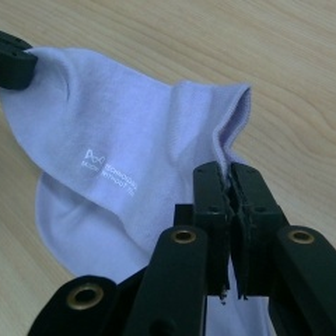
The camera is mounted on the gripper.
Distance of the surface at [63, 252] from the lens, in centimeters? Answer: 20.3 centimeters.
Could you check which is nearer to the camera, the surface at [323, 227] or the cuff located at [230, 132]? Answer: The cuff located at [230, 132].
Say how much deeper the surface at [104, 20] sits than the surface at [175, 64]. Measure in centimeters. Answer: 4.9 centimeters.
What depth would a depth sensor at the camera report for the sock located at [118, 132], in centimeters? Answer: 17.7 centimeters.
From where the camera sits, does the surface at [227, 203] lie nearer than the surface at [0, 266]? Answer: Yes.
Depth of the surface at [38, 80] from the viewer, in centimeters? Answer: 18.4 centimeters.
